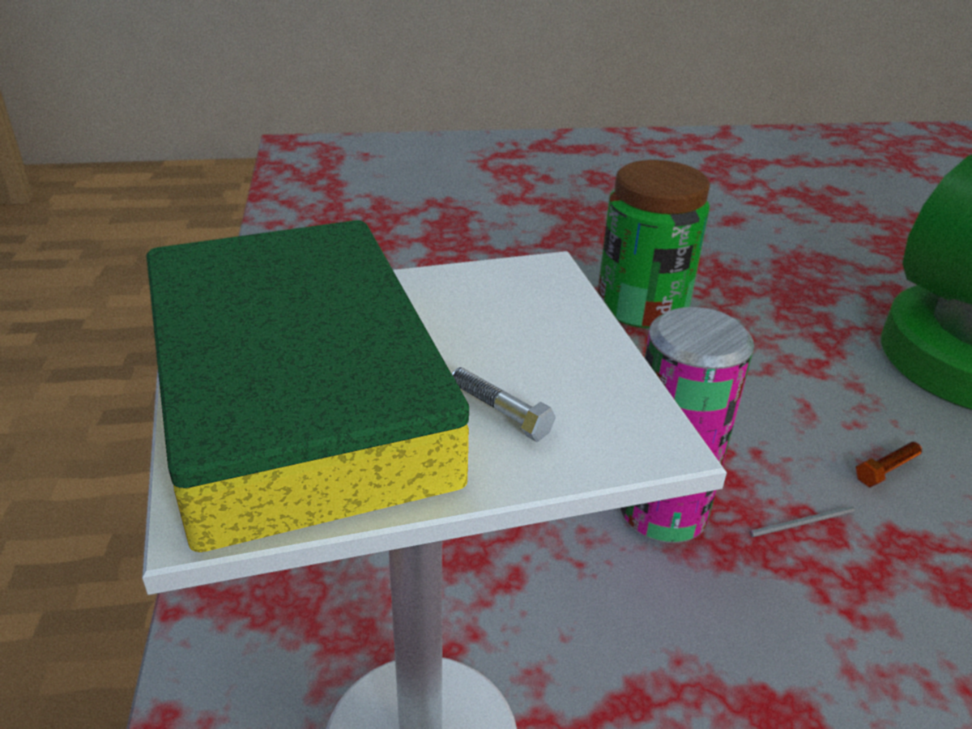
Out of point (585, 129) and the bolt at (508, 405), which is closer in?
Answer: The bolt at (508, 405)
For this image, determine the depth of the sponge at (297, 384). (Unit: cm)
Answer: 20.5 cm
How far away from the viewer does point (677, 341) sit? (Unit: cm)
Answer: 42.0 cm
